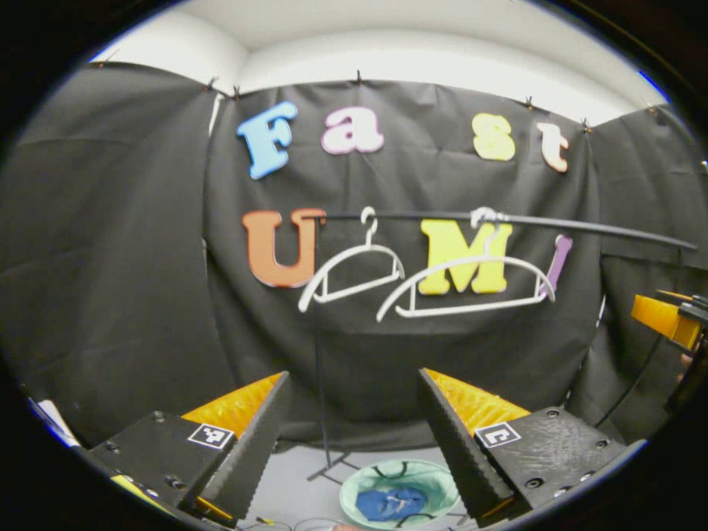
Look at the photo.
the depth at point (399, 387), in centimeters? 89.0 centimeters
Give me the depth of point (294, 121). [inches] 28.8 inches
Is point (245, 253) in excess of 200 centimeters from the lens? no
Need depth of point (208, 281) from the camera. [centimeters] 79.4 centimeters
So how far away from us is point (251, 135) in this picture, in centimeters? 73.7 centimeters
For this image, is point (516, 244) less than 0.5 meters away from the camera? no
